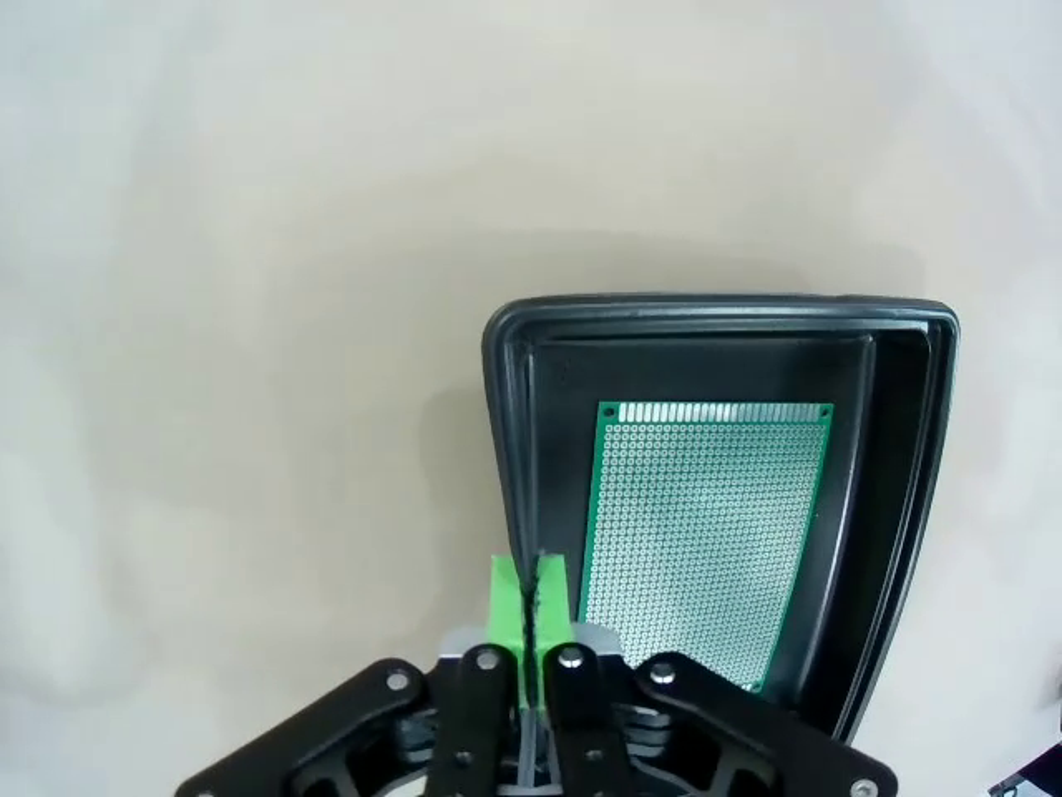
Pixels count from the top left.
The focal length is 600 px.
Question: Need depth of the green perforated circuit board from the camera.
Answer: That's 16.8 centimeters.

